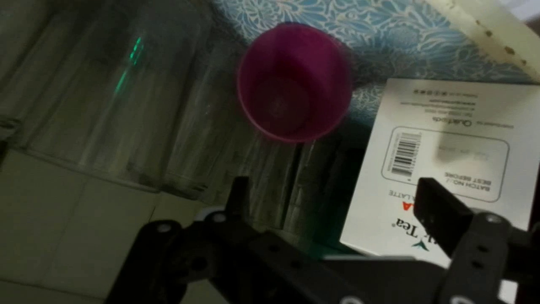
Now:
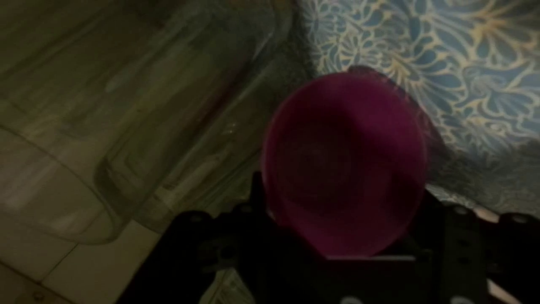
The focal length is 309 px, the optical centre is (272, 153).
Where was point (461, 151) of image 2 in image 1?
[351, 43]
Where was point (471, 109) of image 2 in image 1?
[332, 11]
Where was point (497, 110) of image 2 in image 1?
[343, 4]
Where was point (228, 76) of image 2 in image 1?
[185, 63]
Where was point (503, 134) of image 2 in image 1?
[357, 17]
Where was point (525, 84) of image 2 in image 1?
out of view
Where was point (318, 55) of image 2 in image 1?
[239, 26]
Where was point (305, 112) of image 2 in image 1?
[247, 67]
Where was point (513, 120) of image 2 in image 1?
[354, 5]
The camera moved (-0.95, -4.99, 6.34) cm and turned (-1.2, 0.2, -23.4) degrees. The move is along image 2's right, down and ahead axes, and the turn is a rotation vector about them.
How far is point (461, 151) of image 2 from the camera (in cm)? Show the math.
In image 1: (351, 43)
Lens distortion: small
With the camera's turn undone = (351, 43) rotated by (1.2, -0.2, 23.4) degrees = (389, 77)
Parallax in y = 77 - 151 = -74 px
Pixels from centre = 77 - 153 = -76 px
Depth = (focal length * move down - pixels from centre * move ahead) / parallax = (309 * (-4.99) - (-76) * 6.34) / (-74) = (-1541.91 - (-481.84)) / (-74) = -1060.07 / (-74) = 14.3 cm
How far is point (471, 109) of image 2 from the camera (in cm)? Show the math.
In image 1: (332, 11)
Lens distortion: small
With the camera's turn undone = (332, 11) rotated by (1.2, -0.2, 23.4) degrees = (385, 39)
Parallax in x = 385 - 471 = -86 px
Pixels from centre = 385 - 272 = 113 px
Depth = (focal length * move right - pixels from centre * move ahead) / parallax = (309 * (-0.95) - 113 * 6.34) / (-86) = (-293.55 - 716.42) / (-86) = -1009.97 / (-86) = 11.7 cm
